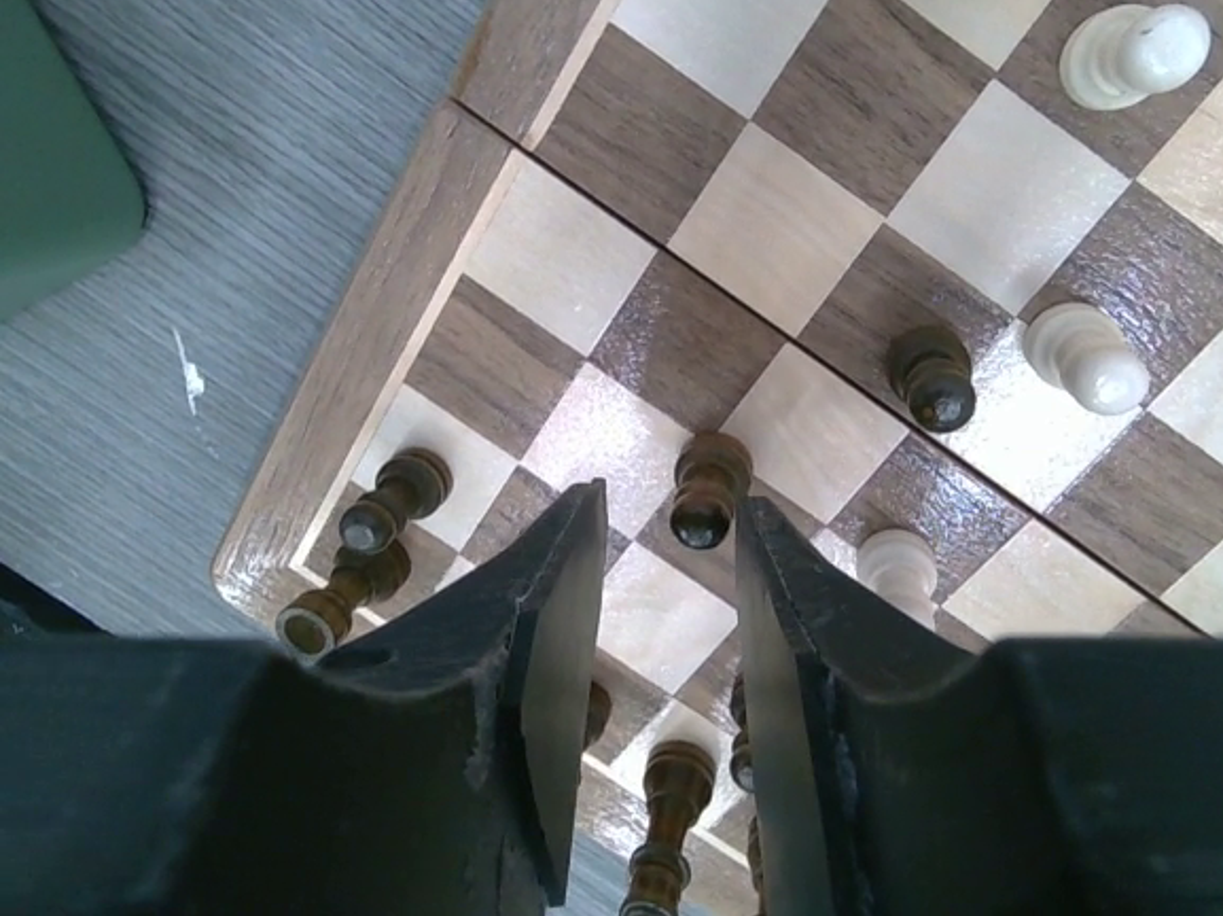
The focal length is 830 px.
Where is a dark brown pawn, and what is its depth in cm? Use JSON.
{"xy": [412, 490], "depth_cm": 17.7}
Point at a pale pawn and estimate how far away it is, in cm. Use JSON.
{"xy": [1132, 51], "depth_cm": 11.4}
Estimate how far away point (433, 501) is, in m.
0.182
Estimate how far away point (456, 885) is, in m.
0.064
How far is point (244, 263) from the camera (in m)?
0.205
